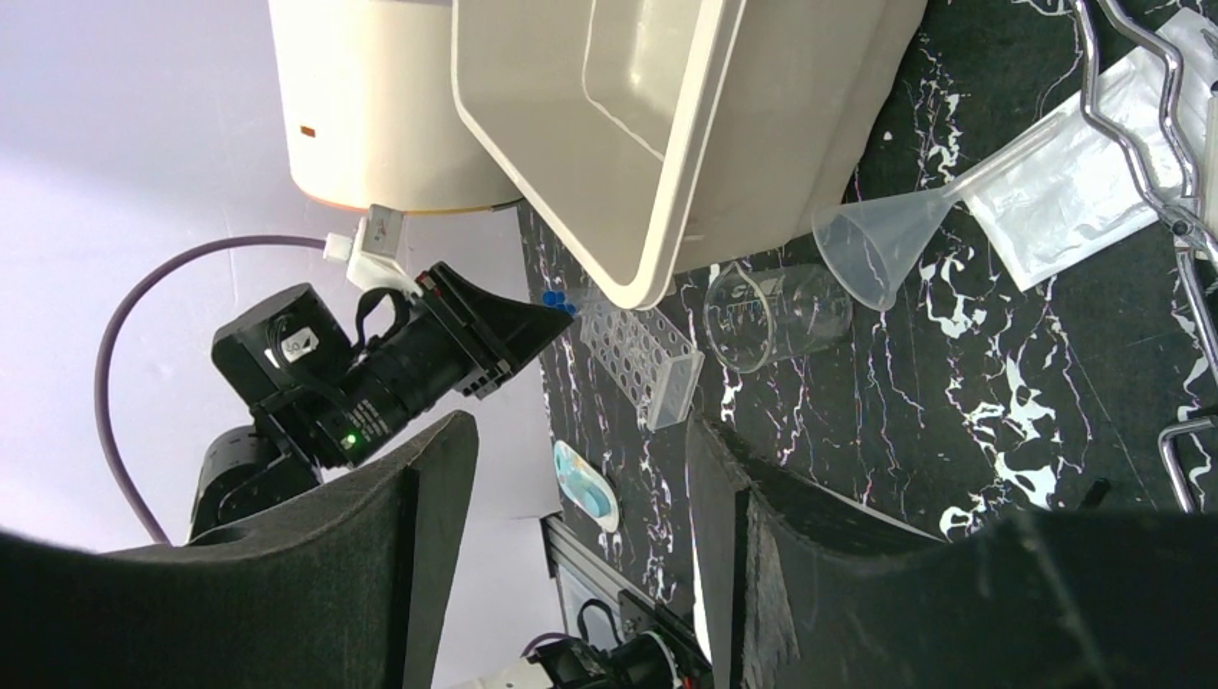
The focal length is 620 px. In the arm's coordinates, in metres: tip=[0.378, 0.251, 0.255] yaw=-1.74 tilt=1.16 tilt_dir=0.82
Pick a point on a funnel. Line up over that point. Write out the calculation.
Funnel: at (874, 233)
Spot straight below the gripper: (1093, 301)
Error right in the image: about -0.080 m
Error up in the image: about 0.020 m
Image right, in the arm's axes = (cos(yaw), sin(yaw)) = (cos(-1.74), sin(-1.74)) = (-0.168, -0.986)
Image up, in the arm's axes = (-sin(yaw), cos(yaw)) = (0.986, -0.168)
Move = error right * image right + error up * image up = -0.080 * (-0.168, -0.986) + 0.020 * (0.986, -0.168) = (0.033, 0.076) m
Target = tip + move = (0.378, 0.251) + (0.033, 0.076) = (0.411, 0.327) m
Distance to move = sqrt(0.033^2 + 0.076^2) = 0.083 m
Lined up before moving (within 0.02 m)? 0.083 >= 0.02, so no
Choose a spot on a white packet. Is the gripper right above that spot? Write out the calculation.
White packet: at (1059, 207)
Spot straight below the gripper: (1093, 301)
Error right in the image: about -0.019 m
Error up in the image: about 0.036 m
Image right, in the arm's axes = (cos(yaw), sin(yaw)) = (cos(-1.74), sin(-1.74)) = (-0.168, -0.986)
Image up, in the arm's axes = (-sin(yaw), cos(yaw)) = (0.986, -0.168)
Move = error right * image right + error up * image up = -0.019 * (-0.168, -0.986) + 0.036 * (0.986, -0.168) = (0.039, 0.013) m
Target = tip + move = (0.378, 0.251) + (0.039, 0.013) = (0.417, 0.264) m
Distance to move = sqrt(0.039^2 + 0.013^2) = 0.041 m
Lined up (within 0.02 m)? 0.041 >= 0.02, so no
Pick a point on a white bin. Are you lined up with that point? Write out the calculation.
White bin: at (733, 151)
Spot straight below the gripper: (1093, 301)
Error right in the image: about -0.095 m
Error up in the image: about 0.058 m
Image right, in the arm's axes = (cos(yaw), sin(yaw)) = (cos(-1.74), sin(-1.74)) = (-0.168, -0.986)
Image up, in the arm's axes = (-sin(yaw), cos(yaw)) = (0.986, -0.168)
Move = error right * image right + error up * image up = -0.095 * (-0.168, -0.986) + 0.058 * (0.986, -0.168) = (0.073, 0.084) m
Target = tip + move = (0.378, 0.251) + (0.073, 0.084) = (0.451, 0.335) m
Distance to move = sqrt(0.073^2 + 0.084^2) = 0.111 m
Lined up (within 0.02 m)? 0.111 >= 0.02, so no
